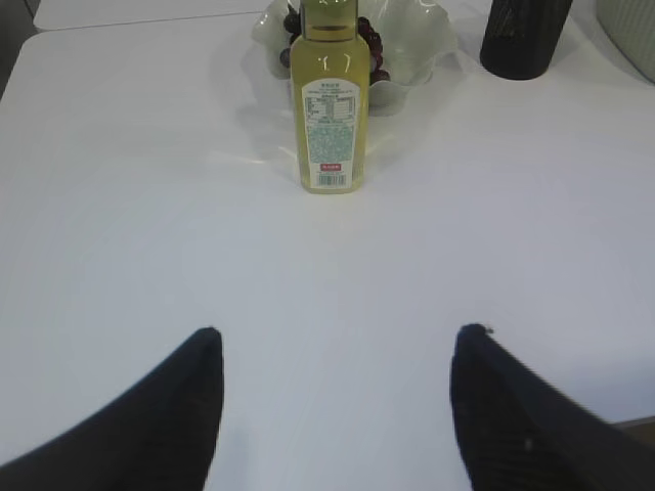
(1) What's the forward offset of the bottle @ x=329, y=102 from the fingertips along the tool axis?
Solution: ~0.292 m
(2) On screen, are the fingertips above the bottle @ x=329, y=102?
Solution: no
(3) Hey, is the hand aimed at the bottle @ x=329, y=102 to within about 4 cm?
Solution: yes
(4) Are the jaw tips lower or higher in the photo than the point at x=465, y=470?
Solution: higher
